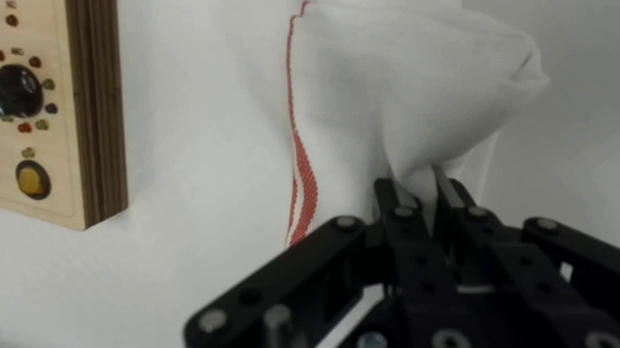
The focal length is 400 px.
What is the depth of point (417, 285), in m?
0.089
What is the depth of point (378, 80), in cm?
15.7
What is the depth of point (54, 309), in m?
0.297
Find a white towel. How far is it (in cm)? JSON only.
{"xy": [416, 74], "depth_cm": 14.8}
